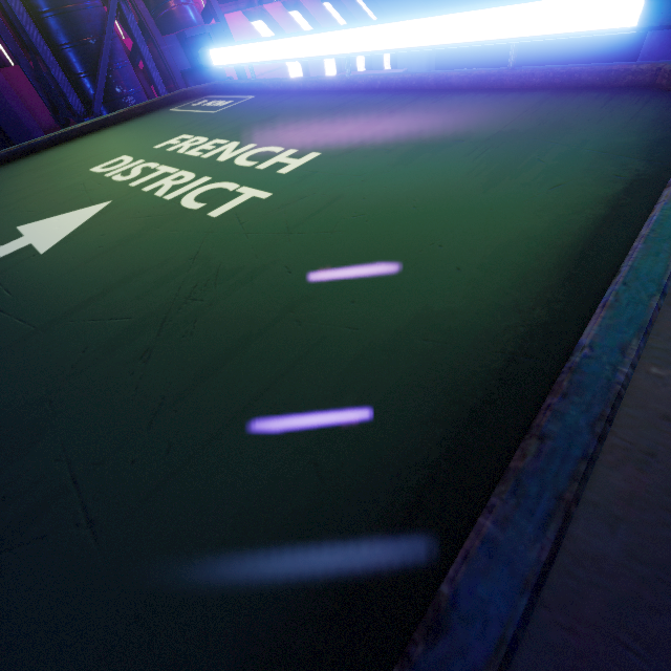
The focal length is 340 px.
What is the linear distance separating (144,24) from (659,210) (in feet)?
36.9

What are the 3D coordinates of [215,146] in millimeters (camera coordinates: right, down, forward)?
(-1327, -2092, 3709)

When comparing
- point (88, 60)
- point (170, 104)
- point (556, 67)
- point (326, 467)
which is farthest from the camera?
point (88, 60)

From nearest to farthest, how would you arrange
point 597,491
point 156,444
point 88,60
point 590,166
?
point 156,444
point 597,491
point 590,166
point 88,60

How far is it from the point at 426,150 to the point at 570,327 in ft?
6.49

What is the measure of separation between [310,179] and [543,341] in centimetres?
207

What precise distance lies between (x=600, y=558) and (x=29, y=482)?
2065 millimetres

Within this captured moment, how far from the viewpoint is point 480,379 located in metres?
1.12

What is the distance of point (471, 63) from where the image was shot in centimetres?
3481

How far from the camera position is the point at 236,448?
1.10 metres

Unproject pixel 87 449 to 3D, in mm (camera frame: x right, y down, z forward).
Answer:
(-883, 405, 1195)

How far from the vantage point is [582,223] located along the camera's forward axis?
162cm

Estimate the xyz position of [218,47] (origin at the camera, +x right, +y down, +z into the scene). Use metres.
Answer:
(-1.99, -4.89, 5.70)

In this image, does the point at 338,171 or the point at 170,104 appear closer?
the point at 338,171

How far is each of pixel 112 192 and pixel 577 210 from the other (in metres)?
3.73

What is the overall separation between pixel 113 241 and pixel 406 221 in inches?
80.6

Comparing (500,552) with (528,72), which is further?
(528,72)

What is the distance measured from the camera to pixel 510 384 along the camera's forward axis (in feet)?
3.58

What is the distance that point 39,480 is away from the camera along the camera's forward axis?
1140mm

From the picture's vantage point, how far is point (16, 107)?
9188mm

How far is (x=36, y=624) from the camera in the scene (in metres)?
0.85

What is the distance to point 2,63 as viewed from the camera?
13.1 metres

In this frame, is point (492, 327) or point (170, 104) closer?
point (492, 327)
